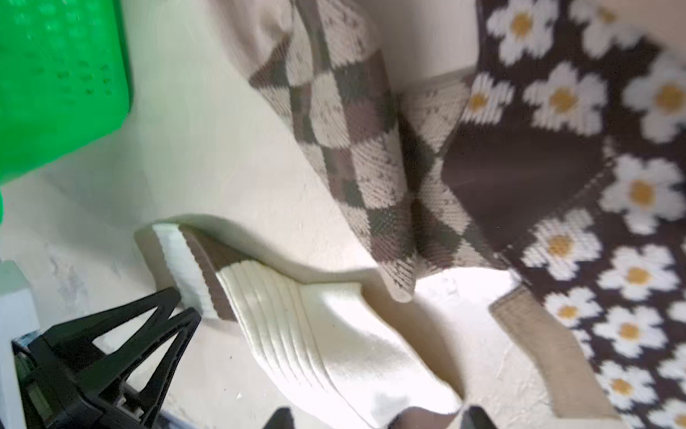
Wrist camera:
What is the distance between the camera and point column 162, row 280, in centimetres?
34.3 centimetres.
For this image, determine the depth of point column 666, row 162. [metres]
0.100 metres.
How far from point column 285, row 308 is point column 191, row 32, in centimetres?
15.0 centimetres.
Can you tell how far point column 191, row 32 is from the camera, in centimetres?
21.5 centimetres.
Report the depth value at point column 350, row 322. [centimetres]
21.1 centimetres.
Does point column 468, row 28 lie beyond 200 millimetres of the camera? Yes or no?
No.
